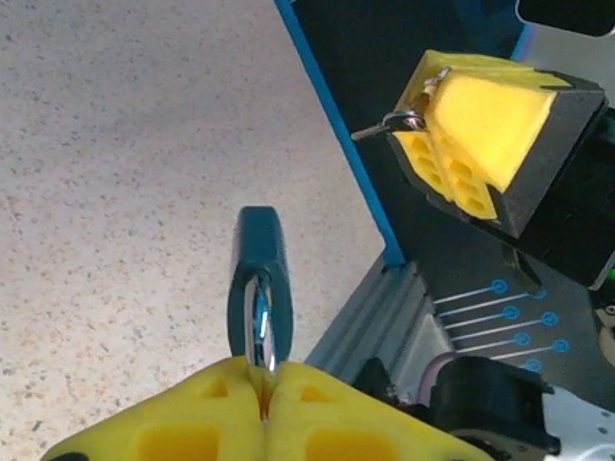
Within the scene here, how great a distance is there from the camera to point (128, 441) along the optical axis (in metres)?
0.067

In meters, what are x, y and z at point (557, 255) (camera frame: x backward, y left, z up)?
(-0.217, -0.092, -0.009)

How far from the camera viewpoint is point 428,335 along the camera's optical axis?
0.707 meters

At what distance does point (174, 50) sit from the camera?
44.0 centimetres

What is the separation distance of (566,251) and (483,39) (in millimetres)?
482

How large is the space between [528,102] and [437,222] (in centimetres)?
55.1

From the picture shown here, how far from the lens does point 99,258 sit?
31.6 centimetres

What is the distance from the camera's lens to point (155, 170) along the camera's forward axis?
0.380 meters

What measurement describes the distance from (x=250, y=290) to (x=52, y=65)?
29.7 centimetres

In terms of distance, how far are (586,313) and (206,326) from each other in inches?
19.63

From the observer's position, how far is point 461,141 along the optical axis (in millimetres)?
177

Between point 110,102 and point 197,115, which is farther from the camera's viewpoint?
point 197,115

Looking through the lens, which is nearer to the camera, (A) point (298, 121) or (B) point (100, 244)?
(B) point (100, 244)

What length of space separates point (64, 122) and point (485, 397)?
327 millimetres

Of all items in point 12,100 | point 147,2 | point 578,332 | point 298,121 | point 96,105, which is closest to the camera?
point 12,100

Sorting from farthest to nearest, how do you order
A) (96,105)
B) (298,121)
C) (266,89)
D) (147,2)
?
(298,121), (266,89), (147,2), (96,105)

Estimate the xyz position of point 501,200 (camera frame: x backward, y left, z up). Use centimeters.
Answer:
(-18.8, -6.2, 1.0)

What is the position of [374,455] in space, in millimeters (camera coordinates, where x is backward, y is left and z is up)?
(-72, -8, -28)

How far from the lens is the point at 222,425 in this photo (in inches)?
2.83

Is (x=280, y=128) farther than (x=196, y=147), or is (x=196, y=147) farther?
(x=280, y=128)

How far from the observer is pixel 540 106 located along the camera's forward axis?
0.176 metres

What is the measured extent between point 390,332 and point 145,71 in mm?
382

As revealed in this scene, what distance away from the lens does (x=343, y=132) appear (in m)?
0.707
